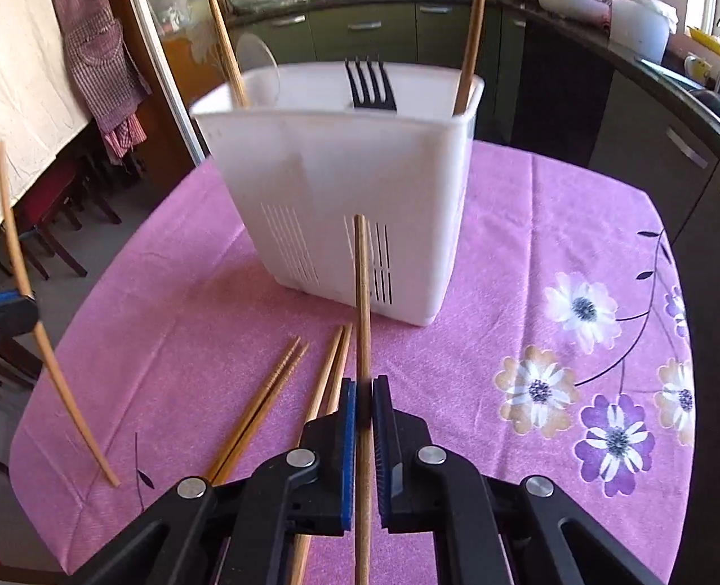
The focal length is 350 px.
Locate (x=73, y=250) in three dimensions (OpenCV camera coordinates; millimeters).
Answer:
(-1748, -279, 1576)

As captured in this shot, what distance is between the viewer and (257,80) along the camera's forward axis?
0.532ft

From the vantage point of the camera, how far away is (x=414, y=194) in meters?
0.138

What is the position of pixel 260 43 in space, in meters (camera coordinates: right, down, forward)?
(-0.455, -1.160, 1.256)

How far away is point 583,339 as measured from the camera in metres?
0.207

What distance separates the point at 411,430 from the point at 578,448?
0.151 meters

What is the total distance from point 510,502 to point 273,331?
7.94 inches

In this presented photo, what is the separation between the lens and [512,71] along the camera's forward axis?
121.7 cm

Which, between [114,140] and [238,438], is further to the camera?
[114,140]

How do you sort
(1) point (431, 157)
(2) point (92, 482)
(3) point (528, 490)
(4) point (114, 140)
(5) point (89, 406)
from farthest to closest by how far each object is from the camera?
1. (4) point (114, 140)
2. (5) point (89, 406)
3. (2) point (92, 482)
4. (1) point (431, 157)
5. (3) point (528, 490)

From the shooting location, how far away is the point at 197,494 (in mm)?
64

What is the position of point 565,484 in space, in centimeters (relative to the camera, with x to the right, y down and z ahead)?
(12.2, 11.1, 15.4)

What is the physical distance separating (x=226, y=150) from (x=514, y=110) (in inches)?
62.60

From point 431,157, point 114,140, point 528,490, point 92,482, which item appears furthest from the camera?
point 114,140

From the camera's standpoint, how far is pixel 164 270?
0.960ft

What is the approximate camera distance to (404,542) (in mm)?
151

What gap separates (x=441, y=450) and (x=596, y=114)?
3.485 ft

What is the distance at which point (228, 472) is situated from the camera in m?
0.180

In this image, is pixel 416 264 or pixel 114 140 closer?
pixel 416 264

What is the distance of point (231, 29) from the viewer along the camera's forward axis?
1.174 metres

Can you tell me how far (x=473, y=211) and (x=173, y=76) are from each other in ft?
3.980

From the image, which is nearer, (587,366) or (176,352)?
(587,366)

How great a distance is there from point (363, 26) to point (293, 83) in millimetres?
1498
